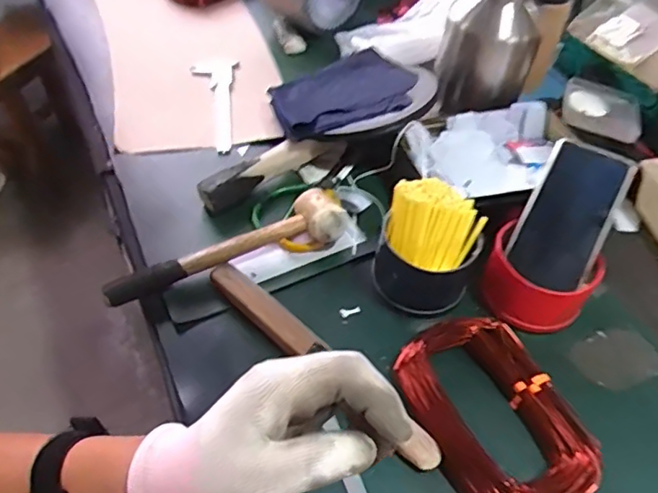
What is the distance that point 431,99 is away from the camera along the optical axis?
66.9 cm

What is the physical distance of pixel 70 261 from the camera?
1.436 meters

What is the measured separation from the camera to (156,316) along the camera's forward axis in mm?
550

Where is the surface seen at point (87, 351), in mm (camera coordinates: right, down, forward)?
(-629, 274, 1425)

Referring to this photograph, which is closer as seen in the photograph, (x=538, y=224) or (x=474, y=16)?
(x=538, y=224)

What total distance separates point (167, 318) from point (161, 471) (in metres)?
0.272

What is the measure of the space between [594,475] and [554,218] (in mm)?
246

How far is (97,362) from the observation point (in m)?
1.408

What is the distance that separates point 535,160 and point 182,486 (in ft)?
1.843

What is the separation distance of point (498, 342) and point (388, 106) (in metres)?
0.311

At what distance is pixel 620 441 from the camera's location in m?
0.509

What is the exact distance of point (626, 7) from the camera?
0.848 metres

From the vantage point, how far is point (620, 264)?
645 mm

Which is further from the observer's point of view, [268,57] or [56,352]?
[56,352]

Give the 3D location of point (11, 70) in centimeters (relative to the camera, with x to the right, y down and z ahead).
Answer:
(-80.6, -44.6, 138.6)

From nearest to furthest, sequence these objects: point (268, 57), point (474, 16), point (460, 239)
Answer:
point (460, 239), point (474, 16), point (268, 57)

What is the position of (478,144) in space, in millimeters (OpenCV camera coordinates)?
(188, -128, 699)

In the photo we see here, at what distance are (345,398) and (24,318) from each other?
140.1 cm

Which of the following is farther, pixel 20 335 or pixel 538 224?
pixel 20 335

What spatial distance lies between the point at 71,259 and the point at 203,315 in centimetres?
103.8

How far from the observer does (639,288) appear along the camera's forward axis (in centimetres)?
62.5

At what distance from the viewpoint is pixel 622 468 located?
493mm

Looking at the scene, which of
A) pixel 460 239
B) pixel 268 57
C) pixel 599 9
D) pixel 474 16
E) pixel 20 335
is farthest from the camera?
pixel 20 335
